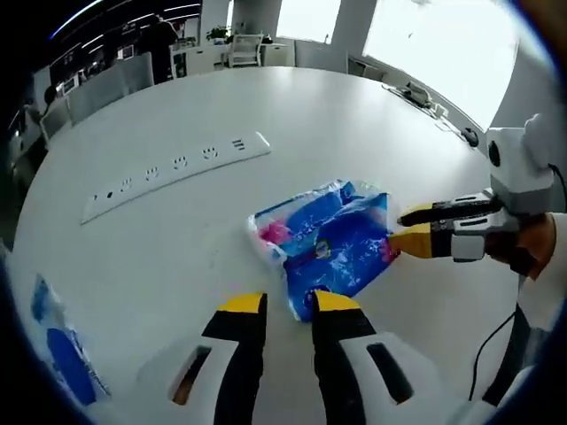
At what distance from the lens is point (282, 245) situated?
126mm

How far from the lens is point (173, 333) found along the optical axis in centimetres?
10.1

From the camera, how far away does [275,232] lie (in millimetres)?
163

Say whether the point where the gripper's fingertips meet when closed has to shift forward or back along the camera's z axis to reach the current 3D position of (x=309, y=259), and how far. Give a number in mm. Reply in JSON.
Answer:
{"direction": "forward", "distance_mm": 20}

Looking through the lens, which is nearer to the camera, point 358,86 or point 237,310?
point 237,310

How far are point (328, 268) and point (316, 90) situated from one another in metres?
0.508

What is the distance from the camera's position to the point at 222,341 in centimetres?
6.1

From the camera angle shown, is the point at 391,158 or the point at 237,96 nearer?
the point at 391,158

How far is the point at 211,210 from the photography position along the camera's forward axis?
17.4 cm

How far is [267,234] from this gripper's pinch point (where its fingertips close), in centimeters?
5.0

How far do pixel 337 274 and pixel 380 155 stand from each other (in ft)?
0.783

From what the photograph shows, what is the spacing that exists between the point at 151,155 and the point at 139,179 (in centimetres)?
5.0

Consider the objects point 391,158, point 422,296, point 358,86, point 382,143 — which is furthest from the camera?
point 358,86

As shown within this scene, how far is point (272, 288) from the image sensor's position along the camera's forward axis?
0.140 metres

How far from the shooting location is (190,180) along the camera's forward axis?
0.193m

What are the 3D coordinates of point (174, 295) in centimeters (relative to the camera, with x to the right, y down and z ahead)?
(-9.3, 6.9, 12.0)

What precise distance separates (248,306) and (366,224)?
0.131 meters

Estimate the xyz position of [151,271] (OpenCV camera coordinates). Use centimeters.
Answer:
(-12.2, 5.4, 12.6)

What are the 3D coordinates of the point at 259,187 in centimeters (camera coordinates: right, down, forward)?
(-3.2, -2.5, 20.1)

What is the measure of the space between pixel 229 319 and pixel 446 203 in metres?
0.222

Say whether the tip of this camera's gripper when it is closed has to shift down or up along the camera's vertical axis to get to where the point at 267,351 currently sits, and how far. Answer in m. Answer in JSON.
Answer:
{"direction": "down", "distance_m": 0.054}

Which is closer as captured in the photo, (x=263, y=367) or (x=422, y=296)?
(x=263, y=367)

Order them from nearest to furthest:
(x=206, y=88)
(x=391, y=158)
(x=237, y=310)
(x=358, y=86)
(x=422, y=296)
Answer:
(x=237, y=310) < (x=422, y=296) < (x=391, y=158) < (x=206, y=88) < (x=358, y=86)

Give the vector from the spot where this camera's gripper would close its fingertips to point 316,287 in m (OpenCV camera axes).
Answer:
(0.024, 0.009, 0.010)

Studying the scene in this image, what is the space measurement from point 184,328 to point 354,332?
121 mm

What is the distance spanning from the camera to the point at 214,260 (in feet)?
0.477

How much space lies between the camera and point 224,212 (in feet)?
0.575
